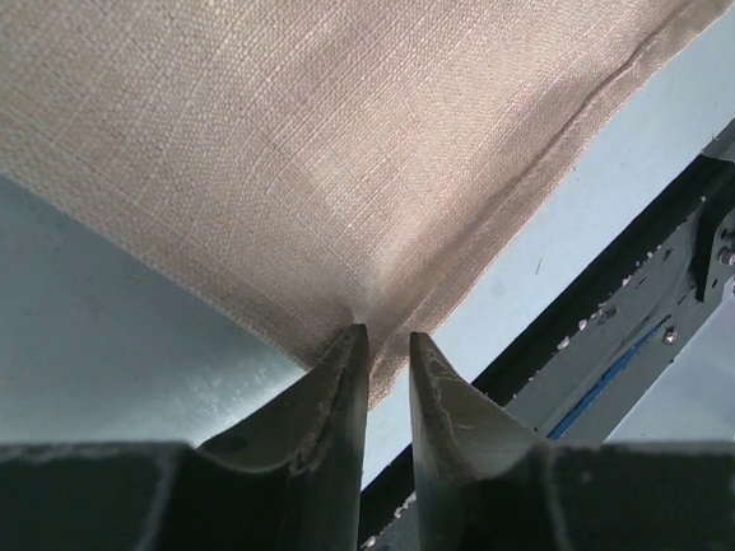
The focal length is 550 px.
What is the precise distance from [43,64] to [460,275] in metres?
0.119

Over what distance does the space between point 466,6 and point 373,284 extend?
7.2 cm

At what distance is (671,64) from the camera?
0.658ft

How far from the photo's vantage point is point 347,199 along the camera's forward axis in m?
0.130

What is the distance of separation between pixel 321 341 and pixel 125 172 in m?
0.066

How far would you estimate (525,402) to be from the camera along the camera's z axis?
9.46 inches

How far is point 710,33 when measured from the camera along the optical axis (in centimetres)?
20.9

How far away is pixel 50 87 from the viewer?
0.279 feet

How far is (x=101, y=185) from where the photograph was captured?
0.096 meters

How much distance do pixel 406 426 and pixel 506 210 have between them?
8.3 cm

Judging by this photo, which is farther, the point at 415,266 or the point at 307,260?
the point at 415,266

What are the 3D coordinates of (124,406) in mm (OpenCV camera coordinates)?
(-53, 28, 120)

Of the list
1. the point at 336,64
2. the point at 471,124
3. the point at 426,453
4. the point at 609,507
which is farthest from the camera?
the point at 471,124

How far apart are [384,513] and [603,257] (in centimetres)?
14.9

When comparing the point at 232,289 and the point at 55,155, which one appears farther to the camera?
the point at 232,289

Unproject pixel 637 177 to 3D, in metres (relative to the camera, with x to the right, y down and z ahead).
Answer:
(0.113, -0.041, 0.223)

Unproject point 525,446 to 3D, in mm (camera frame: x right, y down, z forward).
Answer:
(21, 23, 72)

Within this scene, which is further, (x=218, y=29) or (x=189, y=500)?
(x=218, y=29)

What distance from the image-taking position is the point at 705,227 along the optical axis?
280mm

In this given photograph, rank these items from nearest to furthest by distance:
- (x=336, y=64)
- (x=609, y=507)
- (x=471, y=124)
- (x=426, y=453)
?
(x=609, y=507)
(x=426, y=453)
(x=336, y=64)
(x=471, y=124)

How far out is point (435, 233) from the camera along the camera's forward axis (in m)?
0.154

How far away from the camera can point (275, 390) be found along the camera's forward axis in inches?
5.73
